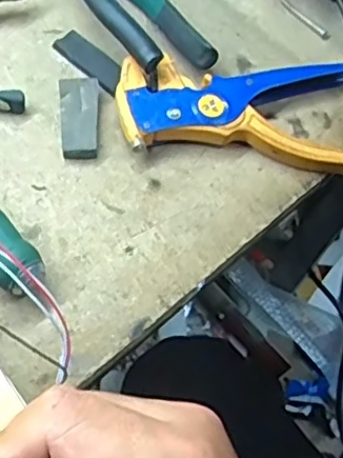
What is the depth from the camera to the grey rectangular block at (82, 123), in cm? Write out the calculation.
Opposite edges: (79, 78), (82, 159)
Actual span across the line of sight ≈ 5.5 cm
Apparent span = √((82 - 79)² + (159 - 78)²) = 81 px
Focal length ≈ 660 px
Depth = focal length · actual span / apparent span = 660 · 5.5 / 81 = 44.8 cm
